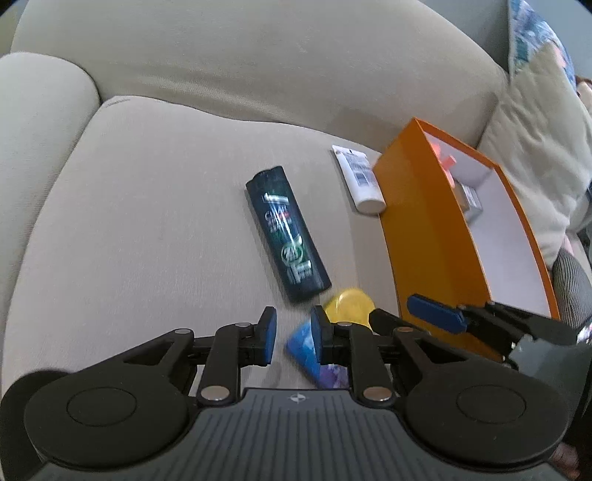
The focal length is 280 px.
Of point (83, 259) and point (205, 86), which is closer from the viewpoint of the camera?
point (83, 259)

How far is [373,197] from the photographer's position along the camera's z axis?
286 millimetres

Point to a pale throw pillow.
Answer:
(536,166)

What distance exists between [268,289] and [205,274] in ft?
0.17

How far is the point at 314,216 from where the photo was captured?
0.904 ft

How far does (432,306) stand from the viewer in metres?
0.15

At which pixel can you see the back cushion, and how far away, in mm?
[241, 66], 309 mm

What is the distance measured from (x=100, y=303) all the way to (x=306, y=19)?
390mm

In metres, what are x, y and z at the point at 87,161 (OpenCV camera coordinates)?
(-0.215, -0.083, 0.206)

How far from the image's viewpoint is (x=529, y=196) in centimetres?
38.0

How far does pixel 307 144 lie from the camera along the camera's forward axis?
0.33 m

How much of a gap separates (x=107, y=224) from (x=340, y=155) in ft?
0.86

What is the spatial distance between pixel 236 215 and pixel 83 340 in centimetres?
16.9

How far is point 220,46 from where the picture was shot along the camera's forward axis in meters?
0.28

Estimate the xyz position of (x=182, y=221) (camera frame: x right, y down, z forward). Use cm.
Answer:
(-10.1, -1.9, 21.9)

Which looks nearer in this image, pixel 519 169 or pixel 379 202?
pixel 379 202

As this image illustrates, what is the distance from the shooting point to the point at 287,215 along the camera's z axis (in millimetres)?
215

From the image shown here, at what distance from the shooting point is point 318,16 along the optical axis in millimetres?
272

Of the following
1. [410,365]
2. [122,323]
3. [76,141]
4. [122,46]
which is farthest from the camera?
[122,46]
